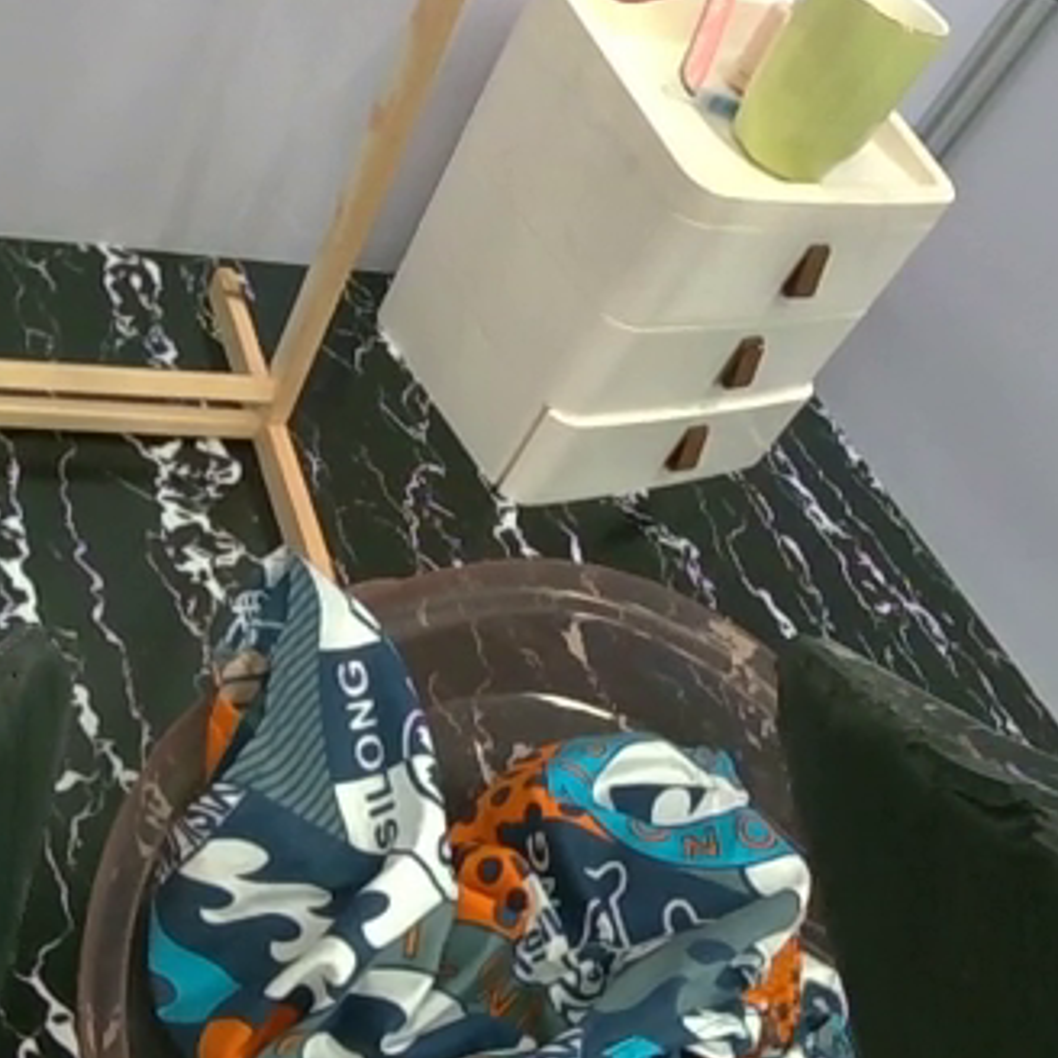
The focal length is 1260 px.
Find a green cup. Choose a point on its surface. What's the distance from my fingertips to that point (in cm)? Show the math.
Where the fingertips would meet: at (427, 649), depth ≈ 14.9 cm
Green cup: at (859, 40), depth ≈ 68.6 cm
Ahead = object depth - fingertip depth = 68.6 - 14.9 = 53.7 cm
Right of the fingertips ≈ 23.0 cm
Down from the fingertips ≈ -26.4 cm
Total distance = √(ahead² + right² + down²) = √(53.7² + 23.0² + (-26.4)²) = 64.1 cm
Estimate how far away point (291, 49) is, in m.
0.785
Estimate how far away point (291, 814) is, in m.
0.471
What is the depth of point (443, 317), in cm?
85.8
